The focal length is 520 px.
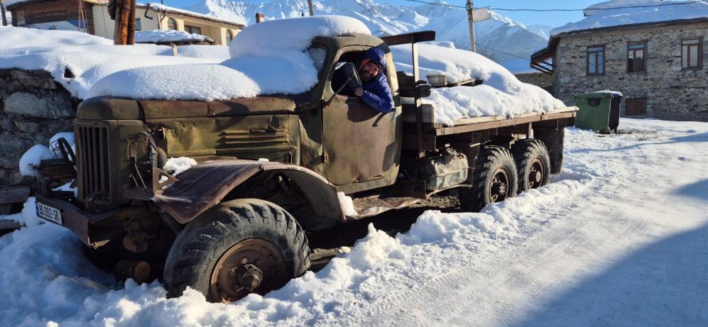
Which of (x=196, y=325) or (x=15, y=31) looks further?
(x=15, y=31)

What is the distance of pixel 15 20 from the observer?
79.7ft

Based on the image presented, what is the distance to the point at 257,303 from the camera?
3.23 m

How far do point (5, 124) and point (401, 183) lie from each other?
5.43m

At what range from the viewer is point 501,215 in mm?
5074

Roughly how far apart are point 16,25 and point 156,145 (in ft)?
84.7

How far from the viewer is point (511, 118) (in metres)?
6.16

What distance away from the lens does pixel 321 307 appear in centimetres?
318

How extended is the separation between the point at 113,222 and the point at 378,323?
187 centimetres

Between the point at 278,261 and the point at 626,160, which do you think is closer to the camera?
the point at 278,261

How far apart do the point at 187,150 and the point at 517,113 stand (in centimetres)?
422

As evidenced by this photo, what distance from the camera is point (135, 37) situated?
16084mm

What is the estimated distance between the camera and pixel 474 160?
584 cm

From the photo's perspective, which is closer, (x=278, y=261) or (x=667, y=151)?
(x=278, y=261)

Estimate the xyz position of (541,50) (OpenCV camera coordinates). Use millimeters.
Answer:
(10165, -6161, 27866)

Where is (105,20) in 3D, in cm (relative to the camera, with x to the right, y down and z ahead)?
(-1135, -656, 2361)

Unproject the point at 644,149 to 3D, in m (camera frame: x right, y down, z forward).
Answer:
(5.89, -0.29, 10.42)

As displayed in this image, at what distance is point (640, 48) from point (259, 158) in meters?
25.0

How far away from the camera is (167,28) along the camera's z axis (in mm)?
24359

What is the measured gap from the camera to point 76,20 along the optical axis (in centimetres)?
2324

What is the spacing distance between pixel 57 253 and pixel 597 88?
83.0 ft

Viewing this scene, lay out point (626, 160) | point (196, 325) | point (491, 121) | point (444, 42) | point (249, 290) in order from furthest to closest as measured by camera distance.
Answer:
point (444, 42) → point (626, 160) → point (491, 121) → point (249, 290) → point (196, 325)

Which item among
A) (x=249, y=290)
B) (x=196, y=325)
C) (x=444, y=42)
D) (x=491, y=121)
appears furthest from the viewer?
(x=444, y=42)
